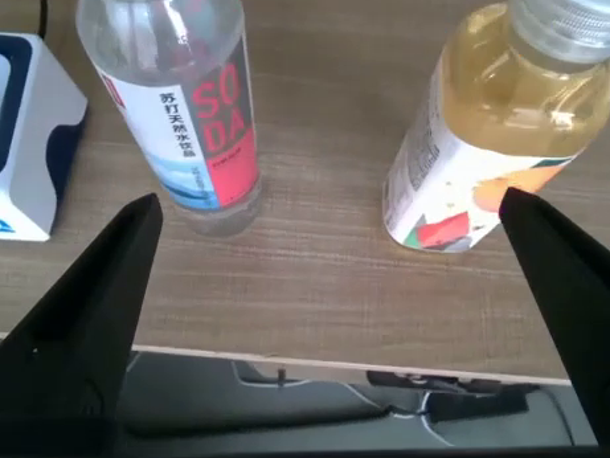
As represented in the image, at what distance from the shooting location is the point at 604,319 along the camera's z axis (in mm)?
81

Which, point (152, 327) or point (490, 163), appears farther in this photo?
point (152, 327)

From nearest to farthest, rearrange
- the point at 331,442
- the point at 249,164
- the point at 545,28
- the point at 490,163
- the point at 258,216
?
the point at 545,28 < the point at 490,163 < the point at 249,164 < the point at 258,216 < the point at 331,442

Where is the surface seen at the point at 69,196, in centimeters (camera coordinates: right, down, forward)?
(-15.8, -2.2, 28.4)

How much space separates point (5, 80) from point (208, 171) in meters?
0.151

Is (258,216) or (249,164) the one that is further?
(258,216)

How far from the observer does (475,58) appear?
14.9 centimetres

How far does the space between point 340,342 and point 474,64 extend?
0.559ft

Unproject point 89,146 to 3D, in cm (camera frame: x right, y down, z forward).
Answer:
(-15.1, -5.8, 29.8)

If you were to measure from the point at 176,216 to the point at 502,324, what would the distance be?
217mm

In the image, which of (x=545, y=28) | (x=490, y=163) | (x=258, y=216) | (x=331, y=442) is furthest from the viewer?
(x=331, y=442)

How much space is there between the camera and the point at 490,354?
0.260m

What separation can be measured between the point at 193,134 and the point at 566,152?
13.9 cm

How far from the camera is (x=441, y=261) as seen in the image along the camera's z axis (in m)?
0.279

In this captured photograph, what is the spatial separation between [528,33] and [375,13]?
256mm

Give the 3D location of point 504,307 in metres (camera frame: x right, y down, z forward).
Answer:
(0.125, 0.049, 0.271)

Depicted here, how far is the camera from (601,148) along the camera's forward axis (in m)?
0.318

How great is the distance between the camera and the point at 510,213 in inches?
4.42

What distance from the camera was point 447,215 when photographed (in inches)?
8.07

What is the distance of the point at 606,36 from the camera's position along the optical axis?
120 millimetres

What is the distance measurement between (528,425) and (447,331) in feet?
2.974

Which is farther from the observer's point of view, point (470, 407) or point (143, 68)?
point (470, 407)

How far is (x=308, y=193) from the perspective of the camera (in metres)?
0.293
